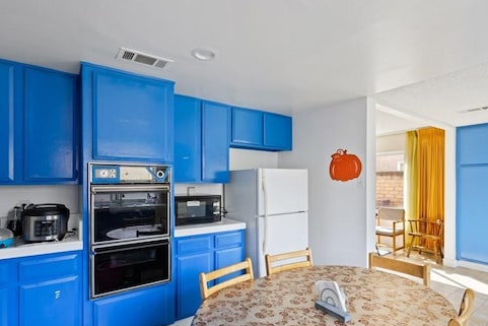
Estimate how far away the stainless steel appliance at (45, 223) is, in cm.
204.7
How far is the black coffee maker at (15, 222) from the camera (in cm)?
223.6
